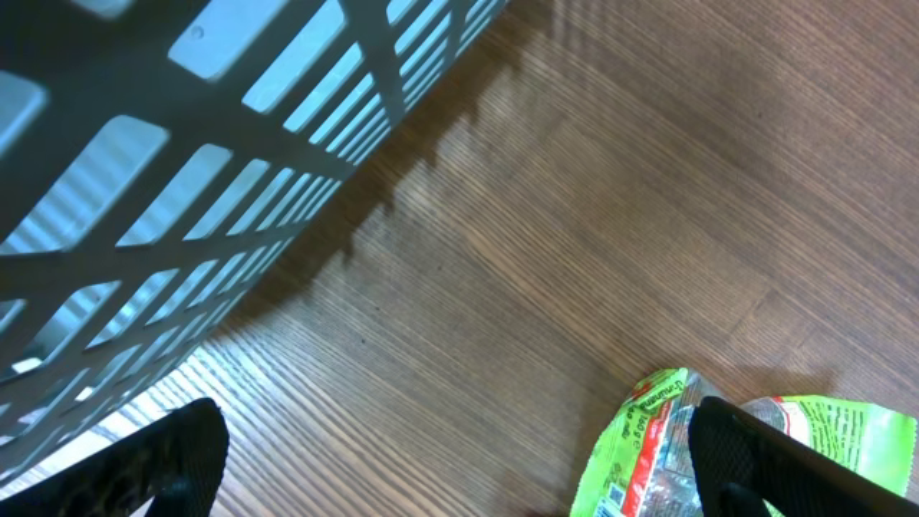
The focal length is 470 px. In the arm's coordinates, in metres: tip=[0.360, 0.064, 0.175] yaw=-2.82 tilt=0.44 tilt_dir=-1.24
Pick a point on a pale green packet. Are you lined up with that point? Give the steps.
Pale green packet: pixel (636, 483)
Spot straight below the gripper: (460, 309)
Gap right in the picture ≈ 0.098 m
Gap up in the picture ≈ -0.092 m
Picture right, in the arm's axes = (cos(yaw), sin(yaw)) = (cos(-2.82), sin(-2.82)) = (-0.949, -0.316)
Picture up, in the arm's axes = (-sin(yaw), cos(yaw)) = (0.316, -0.949)
Move = gap right × picture right + gap up × picture up = 0.098 × (-0.949, -0.316) + (-0.092) × (0.316, -0.949) = (-0.122, 0.056) m
Goal = tip + move = (0.360, 0.064) + (-0.122, 0.056) = (0.238, 0.120) m
Distance to move = √((-0.122)² + 0.056²) = 0.134 m
Lined up (within 0.02 m)? 0.134 ≥ 0.02, so no
